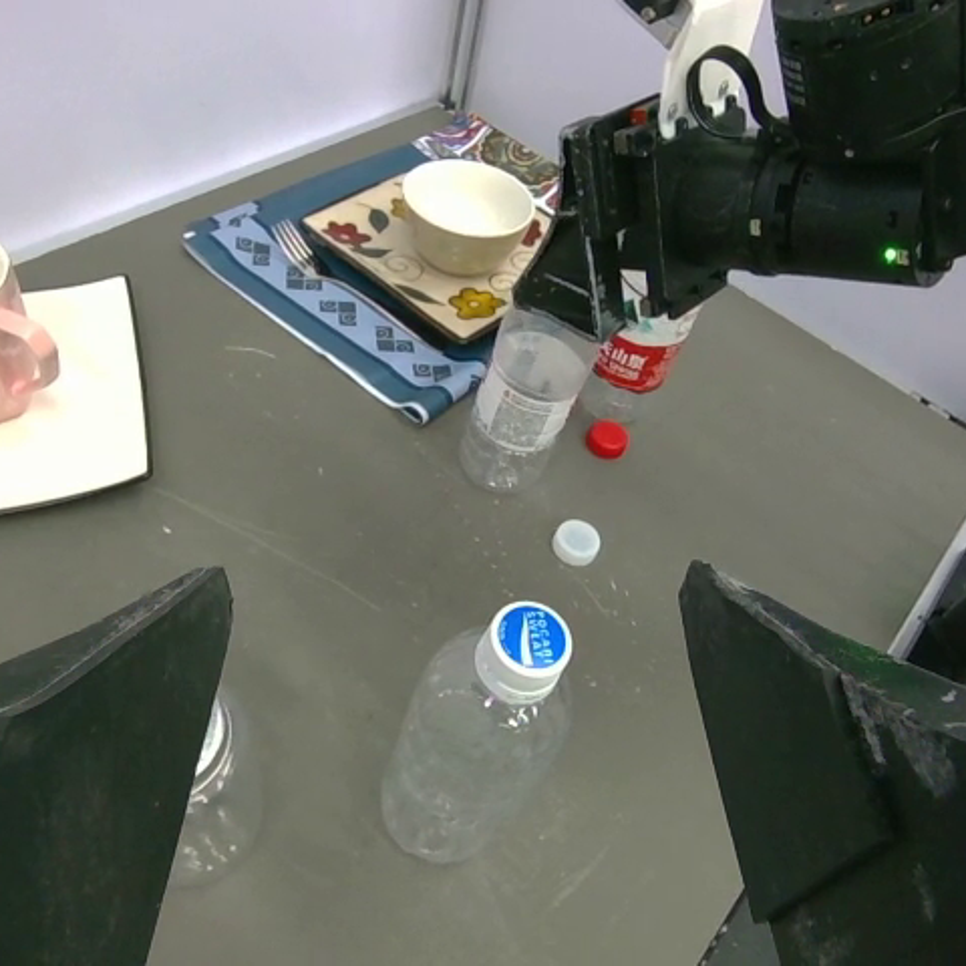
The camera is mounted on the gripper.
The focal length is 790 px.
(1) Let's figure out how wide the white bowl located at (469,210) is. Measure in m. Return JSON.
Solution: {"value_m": 0.114}
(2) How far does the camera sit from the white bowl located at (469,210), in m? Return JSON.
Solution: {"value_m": 0.720}
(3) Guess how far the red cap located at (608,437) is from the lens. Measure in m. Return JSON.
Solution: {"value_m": 0.618}
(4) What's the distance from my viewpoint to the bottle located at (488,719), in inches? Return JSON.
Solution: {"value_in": 11.5}
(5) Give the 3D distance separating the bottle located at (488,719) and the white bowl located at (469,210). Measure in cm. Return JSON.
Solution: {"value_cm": 54.6}
